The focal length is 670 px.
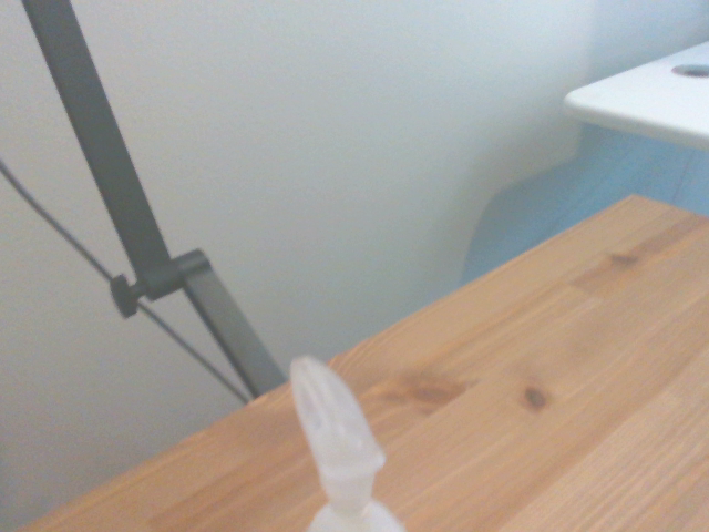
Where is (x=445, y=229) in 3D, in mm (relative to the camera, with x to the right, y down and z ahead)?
(141, -56, 1038)

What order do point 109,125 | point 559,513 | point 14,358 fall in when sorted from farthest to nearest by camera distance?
1. point 14,358
2. point 109,125
3. point 559,513

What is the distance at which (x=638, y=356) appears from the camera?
1.566ft

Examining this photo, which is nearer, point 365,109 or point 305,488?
point 305,488

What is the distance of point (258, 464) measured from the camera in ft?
1.34

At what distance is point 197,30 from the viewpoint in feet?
2.22

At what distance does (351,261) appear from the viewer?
37.35 inches

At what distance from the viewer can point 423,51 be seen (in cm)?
85.4

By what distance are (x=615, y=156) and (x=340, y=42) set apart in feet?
2.16

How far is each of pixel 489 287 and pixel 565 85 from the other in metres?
0.60

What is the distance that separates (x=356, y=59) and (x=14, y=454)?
0.60 metres

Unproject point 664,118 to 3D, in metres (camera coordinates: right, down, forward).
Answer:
(0.369, -0.177, 0.809)

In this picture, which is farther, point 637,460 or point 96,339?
point 96,339

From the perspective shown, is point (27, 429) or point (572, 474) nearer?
point (572, 474)

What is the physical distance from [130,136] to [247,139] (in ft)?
0.43

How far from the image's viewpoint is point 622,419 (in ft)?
1.39

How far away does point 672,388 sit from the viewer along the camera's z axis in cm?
44.5

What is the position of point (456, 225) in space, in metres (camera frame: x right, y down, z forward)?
(0.160, -0.064, 1.048)

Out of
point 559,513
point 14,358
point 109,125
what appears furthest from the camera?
point 14,358

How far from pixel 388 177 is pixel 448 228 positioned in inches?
6.69

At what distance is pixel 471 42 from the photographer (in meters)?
0.89

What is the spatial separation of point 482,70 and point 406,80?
13.6 cm

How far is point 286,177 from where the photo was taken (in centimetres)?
81.8
